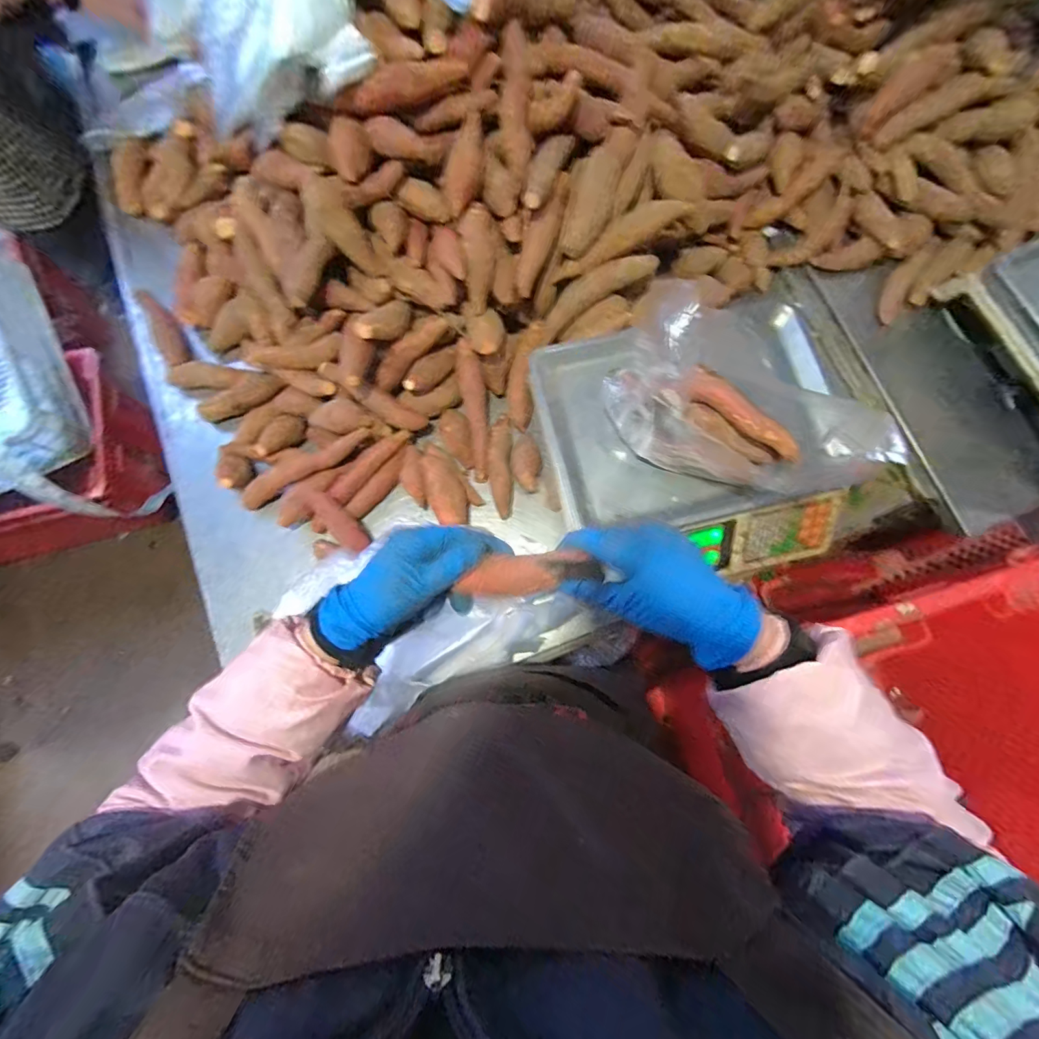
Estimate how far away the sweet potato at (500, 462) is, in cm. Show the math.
Endpoints: (501, 418), (503, 519)
Physical size ~ 13.9 cm
Size in the image = sqrt((503 - 501)**2 + (519 - 418)**2) = 101 px
Focal length ~ 450 px
Depth = focal length * physical size / size in the image = 450 * 13.9 / 101 = 61.9 cm
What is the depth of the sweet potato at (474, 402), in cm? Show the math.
Endpoints: (460, 340), (485, 479)
Physical size ~ 18.9 cm
Size in the image = sqrt((485 - 460)**2 + (479 - 340)**2) = 141 px
Depth = focal length * physical size / size in the image = 450 * 18.9 / 141 = 60.3 cm
